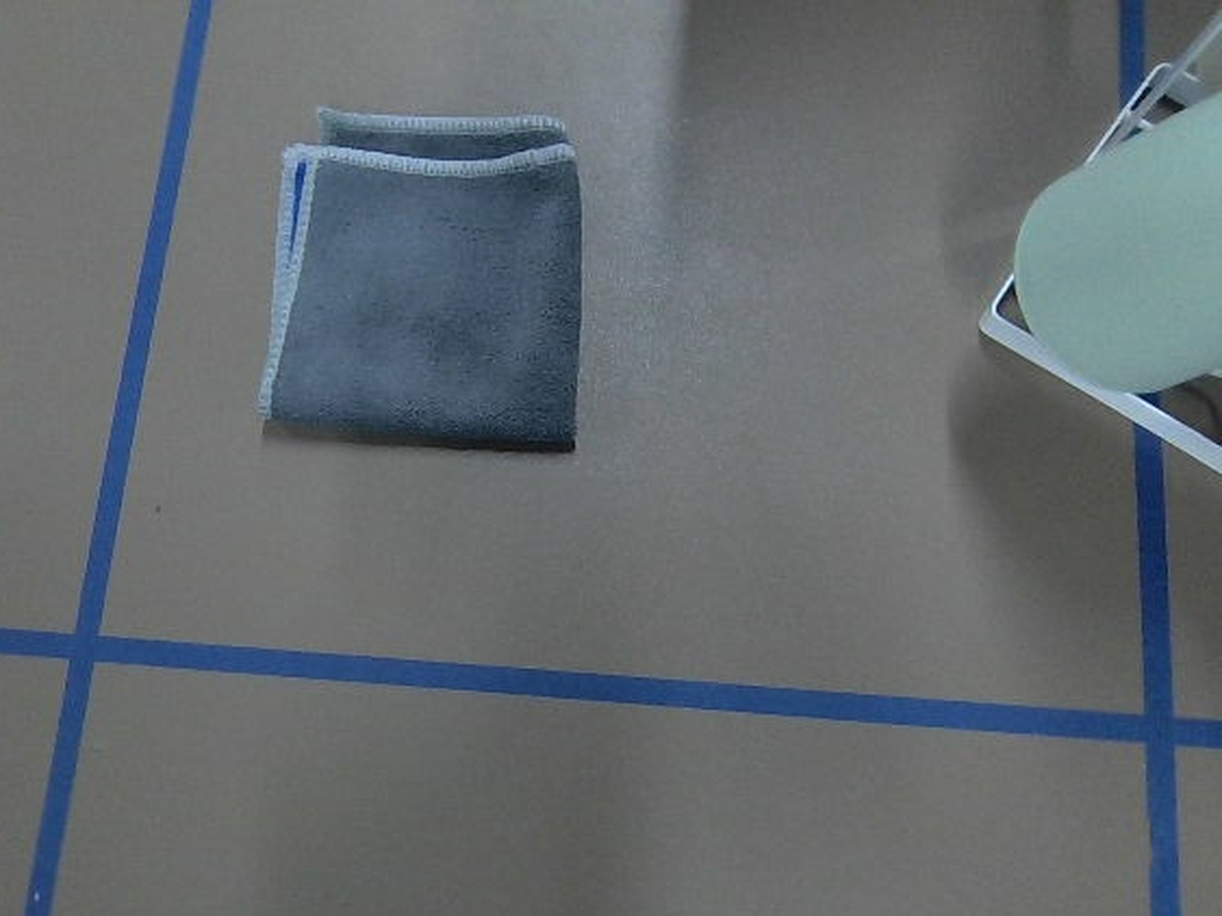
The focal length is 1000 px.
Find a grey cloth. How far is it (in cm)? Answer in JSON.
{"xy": [428, 233], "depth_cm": 40.7}
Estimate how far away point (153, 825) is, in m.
0.375
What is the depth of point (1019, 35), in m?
0.414
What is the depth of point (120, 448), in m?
0.407
